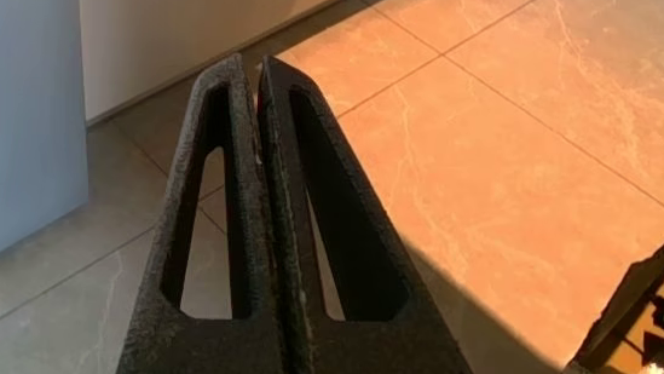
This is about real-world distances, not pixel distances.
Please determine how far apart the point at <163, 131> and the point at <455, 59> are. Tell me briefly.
Roughly 1.9 feet.
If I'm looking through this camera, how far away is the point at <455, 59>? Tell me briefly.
Approximately 4.9 feet.
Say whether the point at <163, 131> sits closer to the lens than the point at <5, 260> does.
no
